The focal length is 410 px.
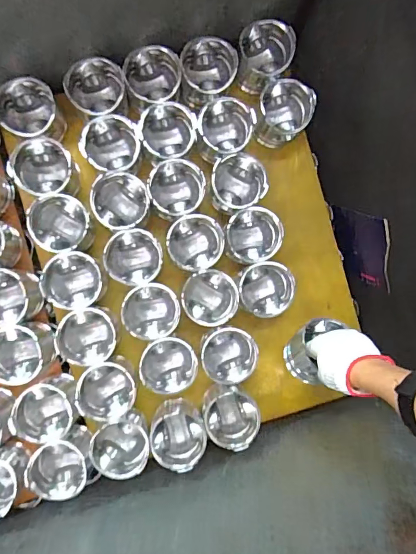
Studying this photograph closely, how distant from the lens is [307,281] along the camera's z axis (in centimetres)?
76.3

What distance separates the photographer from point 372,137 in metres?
0.624

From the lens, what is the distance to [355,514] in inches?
19.03

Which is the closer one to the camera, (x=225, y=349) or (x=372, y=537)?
(x=372, y=537)

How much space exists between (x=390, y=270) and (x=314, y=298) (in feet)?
0.478

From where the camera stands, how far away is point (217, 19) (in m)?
0.664

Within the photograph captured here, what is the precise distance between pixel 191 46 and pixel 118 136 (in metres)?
0.188

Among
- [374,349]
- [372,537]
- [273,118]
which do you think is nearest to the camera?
[372,537]

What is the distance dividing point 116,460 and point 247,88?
27.04 inches

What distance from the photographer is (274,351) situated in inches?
29.70

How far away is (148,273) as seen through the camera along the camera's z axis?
0.672 m

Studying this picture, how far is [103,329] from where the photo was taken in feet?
2.346

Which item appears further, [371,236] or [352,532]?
[371,236]

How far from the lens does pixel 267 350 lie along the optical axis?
756 millimetres

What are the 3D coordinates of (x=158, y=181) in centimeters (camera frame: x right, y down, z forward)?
(-8.5, -16.3, 70.3)

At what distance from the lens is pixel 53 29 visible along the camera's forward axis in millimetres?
586

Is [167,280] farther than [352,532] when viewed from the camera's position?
Yes

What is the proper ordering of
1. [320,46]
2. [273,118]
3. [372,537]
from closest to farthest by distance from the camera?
[372,537] → [320,46] → [273,118]

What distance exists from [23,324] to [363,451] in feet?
1.854

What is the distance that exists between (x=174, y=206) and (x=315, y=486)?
0.466 metres

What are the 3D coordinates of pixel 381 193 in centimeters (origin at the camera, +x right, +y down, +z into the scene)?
(27.4, -13.2, 64.5)

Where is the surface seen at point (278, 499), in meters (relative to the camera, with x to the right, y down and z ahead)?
(0.097, 0.305, 0.561)

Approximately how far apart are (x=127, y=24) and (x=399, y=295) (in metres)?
0.603
